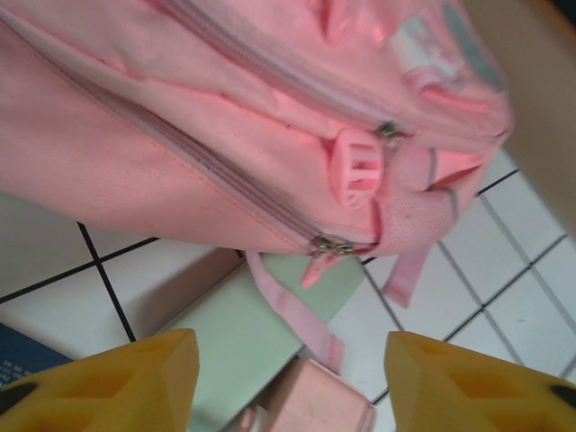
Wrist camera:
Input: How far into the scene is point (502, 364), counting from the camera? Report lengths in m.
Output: ~0.071 m
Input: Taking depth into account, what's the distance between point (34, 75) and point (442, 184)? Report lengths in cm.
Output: ~24.0 cm
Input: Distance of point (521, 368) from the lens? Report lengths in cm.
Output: ~7.0 cm
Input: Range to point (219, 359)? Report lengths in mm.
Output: ~219 mm
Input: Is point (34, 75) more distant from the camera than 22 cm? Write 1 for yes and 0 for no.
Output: 0
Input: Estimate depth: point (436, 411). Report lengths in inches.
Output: ~2.6 in
